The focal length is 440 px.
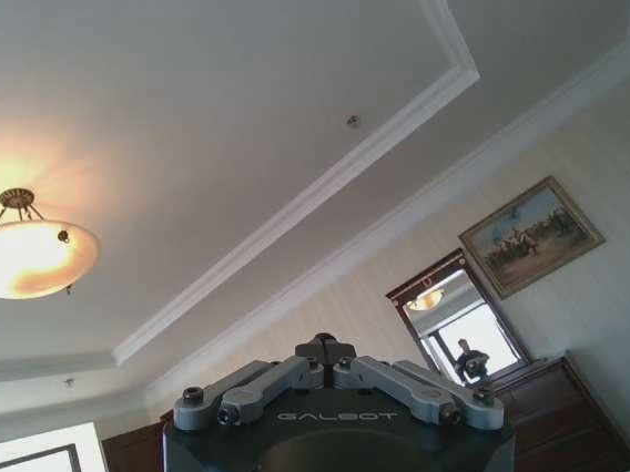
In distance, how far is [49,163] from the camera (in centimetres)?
185.9

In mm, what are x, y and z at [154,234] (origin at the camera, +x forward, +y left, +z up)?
(2688, 1005, 9)

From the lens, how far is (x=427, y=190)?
368.5cm

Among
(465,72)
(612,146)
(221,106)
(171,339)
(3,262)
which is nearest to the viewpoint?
(3,262)

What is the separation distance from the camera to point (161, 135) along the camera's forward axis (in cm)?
203.1

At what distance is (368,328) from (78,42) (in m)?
3.05

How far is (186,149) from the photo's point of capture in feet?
7.19

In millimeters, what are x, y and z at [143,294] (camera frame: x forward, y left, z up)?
(3283, 1320, -450)

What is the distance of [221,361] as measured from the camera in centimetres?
462.8

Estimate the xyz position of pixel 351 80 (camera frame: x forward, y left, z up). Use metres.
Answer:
(2.337, -0.189, 0.826)

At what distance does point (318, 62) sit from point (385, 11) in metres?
0.38

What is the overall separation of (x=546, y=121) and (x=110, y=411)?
5152 mm

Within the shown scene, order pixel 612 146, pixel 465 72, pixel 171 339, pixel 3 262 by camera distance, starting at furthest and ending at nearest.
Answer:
1. pixel 171 339
2. pixel 612 146
3. pixel 465 72
4. pixel 3 262

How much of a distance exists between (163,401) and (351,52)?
4481 mm

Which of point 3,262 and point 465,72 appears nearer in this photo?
point 3,262

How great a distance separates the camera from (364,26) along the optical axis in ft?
6.75

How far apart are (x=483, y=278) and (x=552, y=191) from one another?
80.7 centimetres

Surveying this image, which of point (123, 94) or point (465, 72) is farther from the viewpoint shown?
point (465, 72)

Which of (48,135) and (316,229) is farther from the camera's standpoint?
(316,229)

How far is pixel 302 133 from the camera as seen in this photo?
2.52m

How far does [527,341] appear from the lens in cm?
317.6

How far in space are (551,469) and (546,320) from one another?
3.259 ft

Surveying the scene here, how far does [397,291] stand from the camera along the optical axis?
143.57 inches
